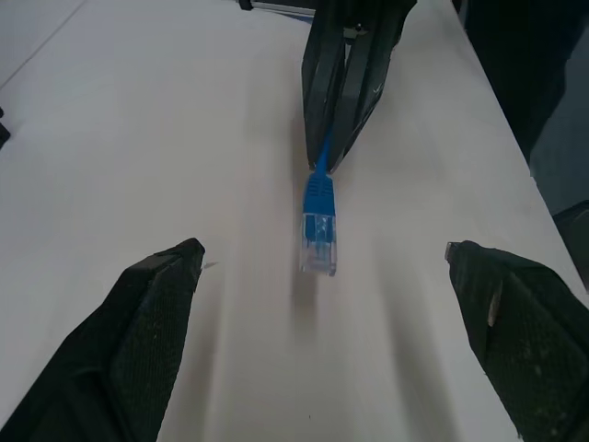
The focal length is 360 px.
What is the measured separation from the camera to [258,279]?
16.8 centimetres

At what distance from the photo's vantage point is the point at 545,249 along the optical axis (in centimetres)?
16.6

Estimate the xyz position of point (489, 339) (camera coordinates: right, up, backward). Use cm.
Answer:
(4.2, -2.5, -7.8)

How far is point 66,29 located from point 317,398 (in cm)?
40.9

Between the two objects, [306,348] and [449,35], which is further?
[449,35]

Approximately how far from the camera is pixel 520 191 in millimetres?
186

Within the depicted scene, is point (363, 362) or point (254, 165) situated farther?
point (254, 165)

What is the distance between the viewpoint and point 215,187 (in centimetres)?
20.4

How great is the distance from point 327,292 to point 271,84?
16.5 centimetres

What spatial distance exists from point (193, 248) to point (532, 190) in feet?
0.577

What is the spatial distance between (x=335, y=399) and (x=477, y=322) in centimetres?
7.4

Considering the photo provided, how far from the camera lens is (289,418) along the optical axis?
133 millimetres

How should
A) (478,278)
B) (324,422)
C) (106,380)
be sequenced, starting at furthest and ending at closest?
(324,422)
(478,278)
(106,380)

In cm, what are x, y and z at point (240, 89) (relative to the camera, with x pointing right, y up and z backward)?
(-3.8, 9.5, -25.8)

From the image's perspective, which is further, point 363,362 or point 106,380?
point 363,362

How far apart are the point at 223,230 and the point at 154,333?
0.387ft

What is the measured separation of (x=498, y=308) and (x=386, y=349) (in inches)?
3.02

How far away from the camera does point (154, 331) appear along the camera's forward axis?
7.0 centimetres

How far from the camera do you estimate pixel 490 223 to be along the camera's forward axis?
176mm

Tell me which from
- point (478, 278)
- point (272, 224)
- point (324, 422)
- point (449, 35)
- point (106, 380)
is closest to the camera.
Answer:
point (106, 380)

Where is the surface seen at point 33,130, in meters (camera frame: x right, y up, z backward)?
(-0.187, 0.066, -0.256)

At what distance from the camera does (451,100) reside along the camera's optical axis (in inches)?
9.13

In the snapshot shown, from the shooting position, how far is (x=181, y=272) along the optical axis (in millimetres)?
87
